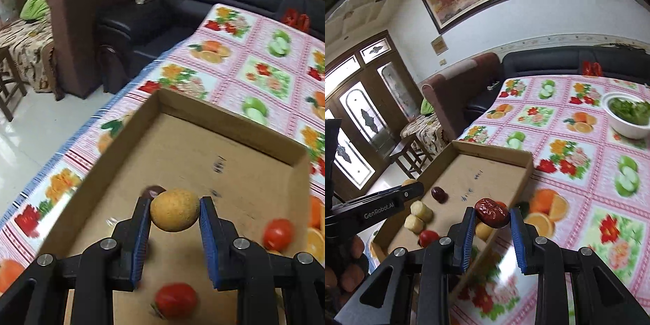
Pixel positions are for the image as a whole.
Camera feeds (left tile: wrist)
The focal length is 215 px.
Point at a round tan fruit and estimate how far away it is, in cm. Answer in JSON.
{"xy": [174, 209], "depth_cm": 10.7}
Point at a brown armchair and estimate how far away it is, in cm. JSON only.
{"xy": [88, 10], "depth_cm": 96.4}
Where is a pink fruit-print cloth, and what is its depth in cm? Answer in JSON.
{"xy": [285, 65], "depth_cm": 37.4}
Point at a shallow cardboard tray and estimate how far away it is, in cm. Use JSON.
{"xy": [233, 125], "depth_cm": 24.7}
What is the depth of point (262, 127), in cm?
23.2
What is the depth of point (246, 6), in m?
1.104
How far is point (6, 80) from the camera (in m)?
1.353
